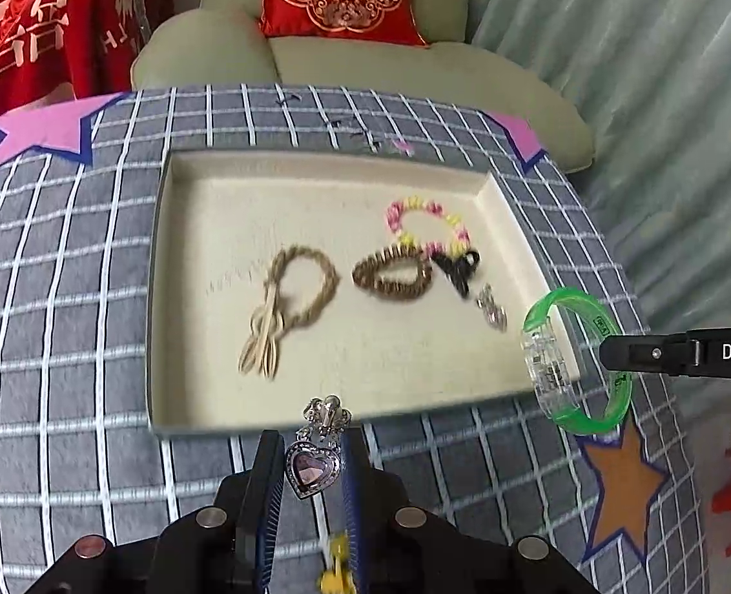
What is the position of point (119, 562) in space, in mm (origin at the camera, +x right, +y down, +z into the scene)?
(-46, 50, 53)

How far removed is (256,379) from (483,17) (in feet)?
4.40

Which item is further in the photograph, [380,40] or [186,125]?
[380,40]

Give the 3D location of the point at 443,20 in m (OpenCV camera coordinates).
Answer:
(0.258, -0.818, 0.961)

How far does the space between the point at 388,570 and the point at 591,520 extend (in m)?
0.27

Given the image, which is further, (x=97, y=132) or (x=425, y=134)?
(x=425, y=134)

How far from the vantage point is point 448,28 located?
98.3 cm

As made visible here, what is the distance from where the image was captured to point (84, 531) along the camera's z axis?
0.14 meters

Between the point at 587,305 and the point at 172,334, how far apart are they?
0.23 metres

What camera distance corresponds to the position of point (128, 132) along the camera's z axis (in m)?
0.31

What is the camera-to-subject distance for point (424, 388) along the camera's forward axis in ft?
0.82

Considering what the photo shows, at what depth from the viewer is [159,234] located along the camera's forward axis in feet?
0.74

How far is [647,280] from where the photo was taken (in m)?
0.74

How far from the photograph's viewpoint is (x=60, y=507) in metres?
0.14

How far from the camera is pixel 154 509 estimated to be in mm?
165

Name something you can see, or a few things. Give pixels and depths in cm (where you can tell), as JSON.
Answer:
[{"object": "pale sofa", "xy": [374, 59], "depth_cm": 74.8}, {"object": "silver heart pendant", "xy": [312, 466], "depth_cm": 11.6}, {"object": "rope bracelet", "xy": [303, 292]}, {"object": "brown bead bracelet", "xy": [393, 279]}, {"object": "cream tray", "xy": [180, 298], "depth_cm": 23.1}, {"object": "green bangle", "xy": [577, 363]}]

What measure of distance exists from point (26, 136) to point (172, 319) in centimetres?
29.6

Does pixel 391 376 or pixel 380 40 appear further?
pixel 380 40
